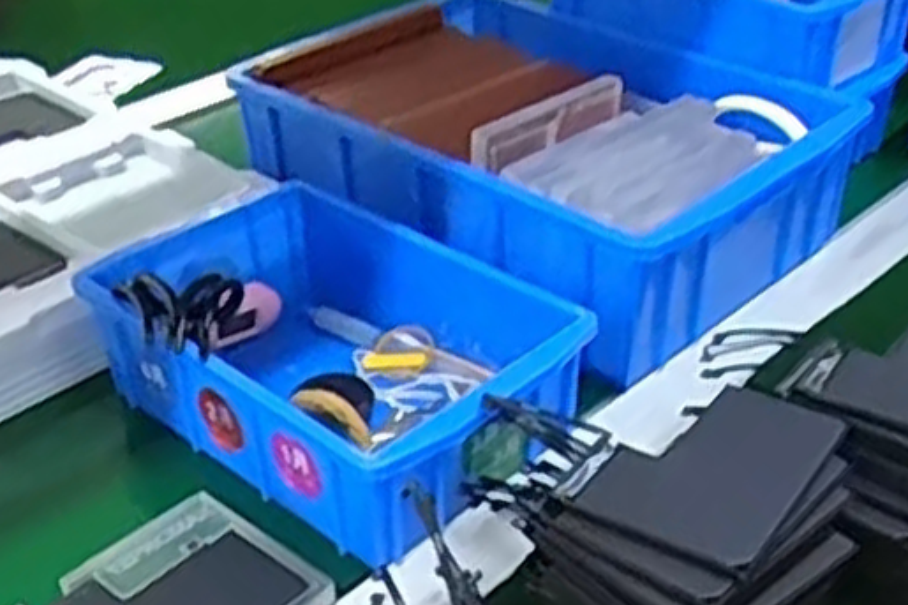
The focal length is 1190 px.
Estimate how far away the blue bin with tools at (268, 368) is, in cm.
52.6
